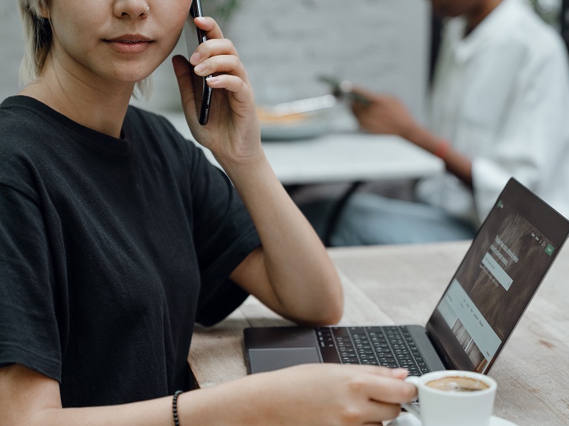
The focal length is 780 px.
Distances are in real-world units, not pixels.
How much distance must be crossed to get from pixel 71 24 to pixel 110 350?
35 centimetres

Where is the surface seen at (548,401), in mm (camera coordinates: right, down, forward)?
(282, 201, 829)

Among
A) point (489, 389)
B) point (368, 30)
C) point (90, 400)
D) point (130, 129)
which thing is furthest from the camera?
point (368, 30)

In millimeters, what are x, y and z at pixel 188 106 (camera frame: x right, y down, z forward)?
(-128, -141, 1034)

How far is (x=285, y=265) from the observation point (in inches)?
41.3

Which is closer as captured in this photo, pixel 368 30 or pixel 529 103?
pixel 529 103

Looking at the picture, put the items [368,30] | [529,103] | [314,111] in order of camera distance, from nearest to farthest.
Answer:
[529,103] → [314,111] → [368,30]

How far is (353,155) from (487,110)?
1.30 feet

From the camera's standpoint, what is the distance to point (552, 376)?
2.93ft

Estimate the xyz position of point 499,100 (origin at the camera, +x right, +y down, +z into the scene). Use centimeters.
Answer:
(59, -31, 215)

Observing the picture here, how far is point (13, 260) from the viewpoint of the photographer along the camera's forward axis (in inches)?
27.4

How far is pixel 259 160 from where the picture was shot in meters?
1.02

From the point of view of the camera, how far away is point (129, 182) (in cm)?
92

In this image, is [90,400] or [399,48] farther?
[399,48]

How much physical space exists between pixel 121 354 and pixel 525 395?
441 millimetres

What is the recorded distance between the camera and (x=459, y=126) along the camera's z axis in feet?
7.54

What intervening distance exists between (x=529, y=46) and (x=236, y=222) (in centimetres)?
133

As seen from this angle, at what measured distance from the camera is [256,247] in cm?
108

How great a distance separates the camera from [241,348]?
1.00m

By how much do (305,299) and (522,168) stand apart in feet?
3.86

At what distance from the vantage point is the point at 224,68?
0.91 metres

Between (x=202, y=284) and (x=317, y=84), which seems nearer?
(x=202, y=284)

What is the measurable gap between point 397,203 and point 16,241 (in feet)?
5.73
